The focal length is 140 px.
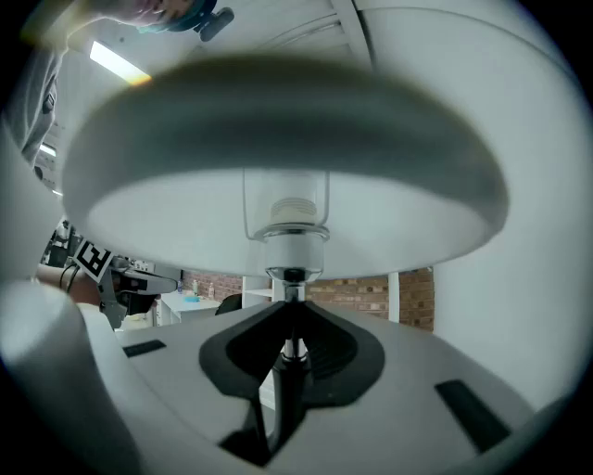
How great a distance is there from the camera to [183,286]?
2.00 m

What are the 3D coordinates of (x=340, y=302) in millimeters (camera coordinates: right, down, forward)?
(310, 491, 925)

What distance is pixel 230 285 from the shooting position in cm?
147.3

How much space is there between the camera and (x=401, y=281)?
77.5 cm

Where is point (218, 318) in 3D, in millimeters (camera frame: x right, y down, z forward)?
(-47, 49, 68)

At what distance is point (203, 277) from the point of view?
175.9 centimetres

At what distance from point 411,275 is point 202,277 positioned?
2402 millimetres

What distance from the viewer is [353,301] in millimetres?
887

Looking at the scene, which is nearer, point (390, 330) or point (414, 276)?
point (390, 330)

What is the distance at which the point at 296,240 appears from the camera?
98 millimetres

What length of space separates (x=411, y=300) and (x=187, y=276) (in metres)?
2.96

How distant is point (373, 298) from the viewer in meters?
0.83

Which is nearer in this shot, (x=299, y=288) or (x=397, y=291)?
(x=299, y=288)

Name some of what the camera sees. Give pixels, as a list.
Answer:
- lamp (287, 167)

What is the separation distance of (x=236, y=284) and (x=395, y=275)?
147.1cm

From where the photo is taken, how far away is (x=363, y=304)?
85.2 cm

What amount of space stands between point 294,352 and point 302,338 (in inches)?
0.63
